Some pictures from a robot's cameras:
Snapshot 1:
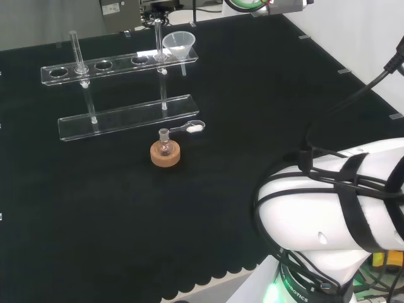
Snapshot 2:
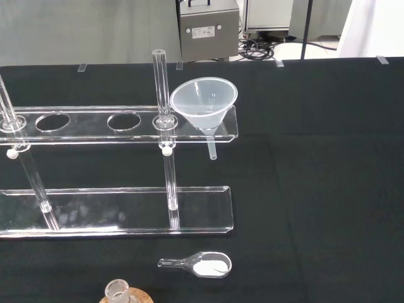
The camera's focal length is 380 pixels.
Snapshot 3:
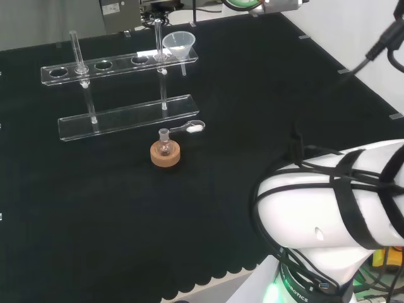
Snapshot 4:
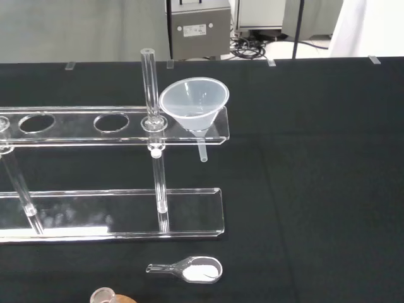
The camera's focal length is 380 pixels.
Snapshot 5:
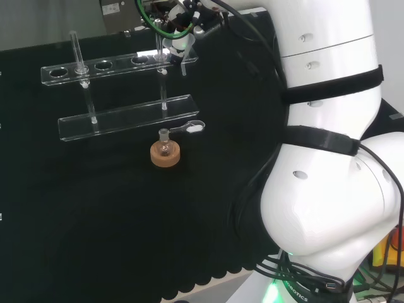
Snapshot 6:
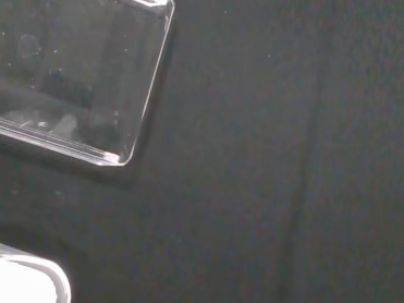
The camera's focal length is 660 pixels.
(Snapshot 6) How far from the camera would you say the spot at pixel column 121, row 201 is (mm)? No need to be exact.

312 mm

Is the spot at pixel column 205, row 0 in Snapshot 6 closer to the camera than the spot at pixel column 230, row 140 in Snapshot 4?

yes

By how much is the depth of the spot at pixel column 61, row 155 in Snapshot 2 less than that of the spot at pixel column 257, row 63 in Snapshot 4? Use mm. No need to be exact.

275 mm

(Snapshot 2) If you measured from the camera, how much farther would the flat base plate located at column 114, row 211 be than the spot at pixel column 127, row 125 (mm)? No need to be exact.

101 mm

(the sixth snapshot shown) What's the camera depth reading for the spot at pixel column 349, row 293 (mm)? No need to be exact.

335 mm

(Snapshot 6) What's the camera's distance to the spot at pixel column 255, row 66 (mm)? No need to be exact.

353 mm

